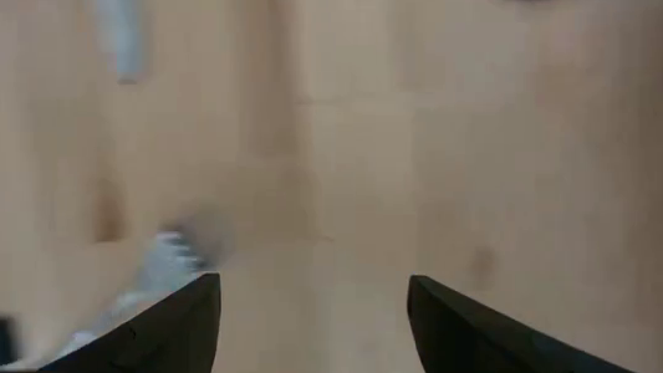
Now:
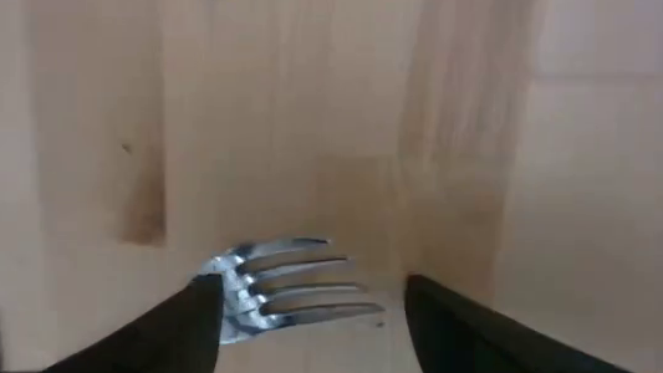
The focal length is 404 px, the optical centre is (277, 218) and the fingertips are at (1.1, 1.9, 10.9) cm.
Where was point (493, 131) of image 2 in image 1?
[290, 135]
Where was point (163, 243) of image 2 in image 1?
[122, 237]
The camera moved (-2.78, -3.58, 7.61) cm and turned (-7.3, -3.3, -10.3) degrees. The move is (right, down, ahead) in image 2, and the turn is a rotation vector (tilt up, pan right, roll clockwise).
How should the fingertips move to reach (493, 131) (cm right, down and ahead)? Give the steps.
In image 1: (290, 135)
Lens distortion: small
Corrected for the turn = (290, 135) rotated by (7.3, 3.3, 10.3) degrees = (334, 85)
Shift in x = 334 − 493 = -159 px
Pixels from centre = 334 − 277 = 57 px
Depth = (focal length × move right − pixels from centre × move ahead) ÷ shift = (404 × (-2.78) − 57 × 7.61) ÷ (-159) = (-1123.12 − 433.77) ÷ (-159) = -1556.89 ÷ (-159) = 9.8 cm
Right of the camera = (x − centre x) × depth ÷ focal length = (493 − 277) × 9.8 ÷ 404 = 5.2 cm
Down from the camera = (y − centre y) × depth ÷ focal length = (131 − 218) × 9.8 ÷ 404 = -2.1 cm
Offset = (right, down, depth) − fingertips = (5.2, -2.1, 9.8) − (1.1, 1.9, 10.9) = (4.1, -4.0, -1.1) cm
Is that point where the fingertips would close? no
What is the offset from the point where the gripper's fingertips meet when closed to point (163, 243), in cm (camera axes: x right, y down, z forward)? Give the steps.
In image 1: (122, 237)
Lens distortion: small
Corrected for the turn = (122, 237) rotated by (7.3, 3.3, 10.3) degrees = (151, 160)
Shift in y = 160 − 243 = -83 px
Pixels from centre = 160 − 218 = -58 px
Depth = (focal length × move down − pixels from centre × move ahead) ÷ shift = (404 × (-3.58) − (-58) × 7.61) ÷ (-83) = (-1446.32 − (-441.38)) ÷ (-83) = -1004.94 ÷ (-83) = 12.1 cm
Right of the camera = (x − centre x) × depth ÷ focal length = (163 − 277) × 12.1 ÷ 404 = -3.4 cm
Down from the camera = (y − centre y) × depth ÷ focal length = (243 − 218) × 12.1 ÷ 404 = 0.7 cm
Offset = (right, down, depth) − fingertips = (-3.4, 0.7, 12.1) − (1.1, 1.9, 10.9) = (-4.5, -1.2, 1.2) cm
Is that point where the fingertips would close? no
